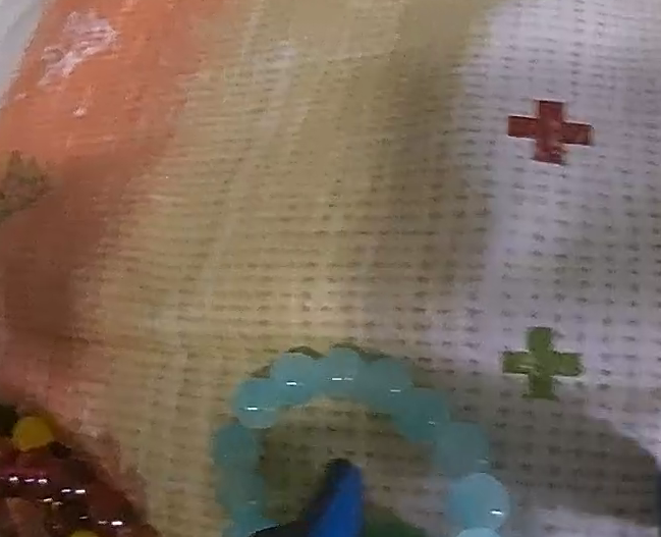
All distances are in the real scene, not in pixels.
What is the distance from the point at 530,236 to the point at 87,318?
126mm

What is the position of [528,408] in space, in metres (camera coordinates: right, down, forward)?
(0.039, 0.028, 0.120)

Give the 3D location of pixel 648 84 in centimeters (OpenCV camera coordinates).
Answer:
(7.8, -4.9, 14.0)

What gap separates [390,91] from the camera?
0.166 m

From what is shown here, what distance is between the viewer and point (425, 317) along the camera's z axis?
0.135 m

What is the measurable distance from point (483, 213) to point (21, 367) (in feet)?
0.481

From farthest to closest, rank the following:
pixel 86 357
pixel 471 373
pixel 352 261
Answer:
pixel 86 357
pixel 352 261
pixel 471 373

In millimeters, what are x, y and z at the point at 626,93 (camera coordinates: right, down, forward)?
(72, -46, 141)

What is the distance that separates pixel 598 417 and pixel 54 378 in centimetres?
15.0

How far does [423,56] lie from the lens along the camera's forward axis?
167 mm

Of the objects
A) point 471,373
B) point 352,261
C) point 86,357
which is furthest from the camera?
point 86,357

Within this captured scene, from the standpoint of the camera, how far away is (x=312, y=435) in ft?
0.449

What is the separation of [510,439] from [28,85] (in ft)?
0.783

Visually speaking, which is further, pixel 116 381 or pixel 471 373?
pixel 116 381

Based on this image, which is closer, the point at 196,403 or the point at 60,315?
the point at 196,403

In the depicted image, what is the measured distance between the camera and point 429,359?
0.131 metres

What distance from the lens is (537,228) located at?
0.134 m

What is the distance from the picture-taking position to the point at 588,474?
0.110 meters

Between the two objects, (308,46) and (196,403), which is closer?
(196,403)

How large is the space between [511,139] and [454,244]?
0.031 meters

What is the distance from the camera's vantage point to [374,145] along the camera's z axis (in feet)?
0.525

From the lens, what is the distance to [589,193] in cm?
13.3

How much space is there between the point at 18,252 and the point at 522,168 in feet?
0.542
